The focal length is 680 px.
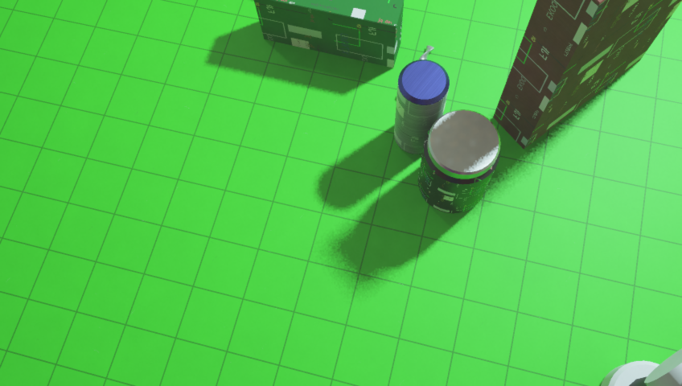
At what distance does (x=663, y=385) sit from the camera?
55.5 centimetres

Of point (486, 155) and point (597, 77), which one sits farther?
point (597, 77)

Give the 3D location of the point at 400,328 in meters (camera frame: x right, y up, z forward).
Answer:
(0.065, -0.148, 0.742)

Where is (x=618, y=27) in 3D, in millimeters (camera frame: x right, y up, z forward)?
(262, 156, 641)

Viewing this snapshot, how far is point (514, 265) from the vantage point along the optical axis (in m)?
0.761

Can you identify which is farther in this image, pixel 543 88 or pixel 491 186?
pixel 491 186

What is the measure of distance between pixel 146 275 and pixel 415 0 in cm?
48.3

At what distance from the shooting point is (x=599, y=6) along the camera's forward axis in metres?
0.544

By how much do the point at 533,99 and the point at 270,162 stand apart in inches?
12.23

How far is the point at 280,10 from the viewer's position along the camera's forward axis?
2.637ft

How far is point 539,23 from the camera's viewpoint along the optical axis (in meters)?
0.625

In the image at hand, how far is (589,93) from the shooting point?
80.2cm

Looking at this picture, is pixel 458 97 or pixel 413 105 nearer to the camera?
pixel 413 105

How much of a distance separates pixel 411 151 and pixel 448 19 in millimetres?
197

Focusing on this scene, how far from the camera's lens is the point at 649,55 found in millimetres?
845

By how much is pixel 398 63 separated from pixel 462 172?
235 mm

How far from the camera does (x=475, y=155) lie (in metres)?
0.680
